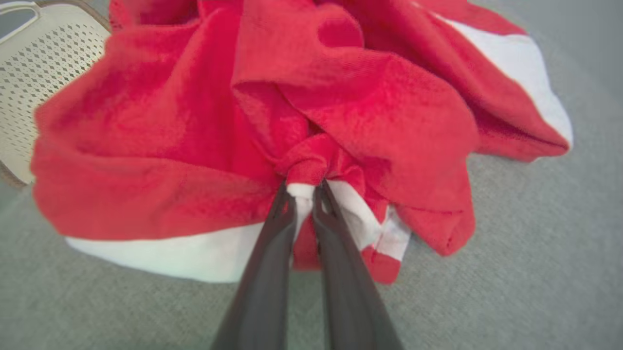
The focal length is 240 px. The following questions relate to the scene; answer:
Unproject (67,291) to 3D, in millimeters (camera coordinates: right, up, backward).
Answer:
(-122, -62, -111)

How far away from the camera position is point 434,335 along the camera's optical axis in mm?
107

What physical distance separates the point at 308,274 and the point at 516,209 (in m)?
0.119

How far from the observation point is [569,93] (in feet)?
0.537

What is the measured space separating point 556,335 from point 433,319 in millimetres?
67

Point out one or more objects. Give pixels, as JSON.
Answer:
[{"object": "red-and-white garment", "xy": [380, 97]}, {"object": "pale perforated seat", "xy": [33, 62]}]

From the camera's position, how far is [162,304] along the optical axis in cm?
10.8

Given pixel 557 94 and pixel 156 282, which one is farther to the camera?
pixel 557 94

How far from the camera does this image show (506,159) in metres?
0.138

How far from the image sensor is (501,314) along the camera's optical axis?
0.111 metres

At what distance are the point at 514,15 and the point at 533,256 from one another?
19.3 centimetres

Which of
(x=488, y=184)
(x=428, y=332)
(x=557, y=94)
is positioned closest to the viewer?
(x=428, y=332)

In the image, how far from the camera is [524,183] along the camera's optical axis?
0.439 ft

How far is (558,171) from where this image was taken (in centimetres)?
13.9

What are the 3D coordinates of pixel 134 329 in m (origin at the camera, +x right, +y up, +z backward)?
(-0.082, -0.075, -0.106)

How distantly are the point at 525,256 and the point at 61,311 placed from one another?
239 millimetres

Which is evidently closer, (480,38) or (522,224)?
(522,224)

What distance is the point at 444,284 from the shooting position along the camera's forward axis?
0.114 m
